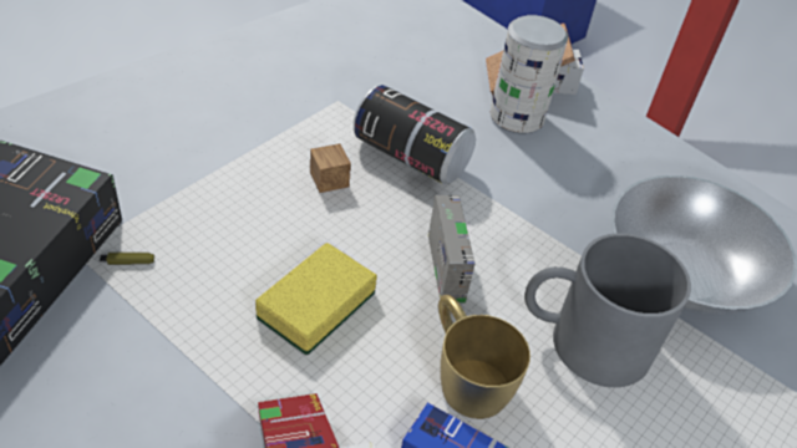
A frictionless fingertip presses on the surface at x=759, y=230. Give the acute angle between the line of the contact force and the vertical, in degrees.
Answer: 59
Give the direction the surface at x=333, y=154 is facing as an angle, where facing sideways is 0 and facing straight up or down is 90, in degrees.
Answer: 90
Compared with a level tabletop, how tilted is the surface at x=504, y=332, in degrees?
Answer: 88
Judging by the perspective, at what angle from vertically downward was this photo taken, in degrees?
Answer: 45
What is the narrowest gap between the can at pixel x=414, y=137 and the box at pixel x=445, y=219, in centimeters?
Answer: 6
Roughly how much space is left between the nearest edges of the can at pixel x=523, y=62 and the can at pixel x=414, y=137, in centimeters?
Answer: 8
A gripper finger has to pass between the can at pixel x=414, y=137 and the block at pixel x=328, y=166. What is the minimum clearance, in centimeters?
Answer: 3
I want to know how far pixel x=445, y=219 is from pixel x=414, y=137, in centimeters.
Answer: 13
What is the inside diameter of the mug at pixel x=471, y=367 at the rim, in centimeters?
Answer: 7
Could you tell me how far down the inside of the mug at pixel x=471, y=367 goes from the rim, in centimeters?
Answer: 6
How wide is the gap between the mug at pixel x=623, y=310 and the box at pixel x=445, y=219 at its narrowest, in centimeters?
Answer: 5
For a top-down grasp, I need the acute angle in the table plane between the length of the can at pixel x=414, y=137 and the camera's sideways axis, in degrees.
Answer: 35
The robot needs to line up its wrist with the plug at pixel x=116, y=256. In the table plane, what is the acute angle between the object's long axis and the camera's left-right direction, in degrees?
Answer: 5
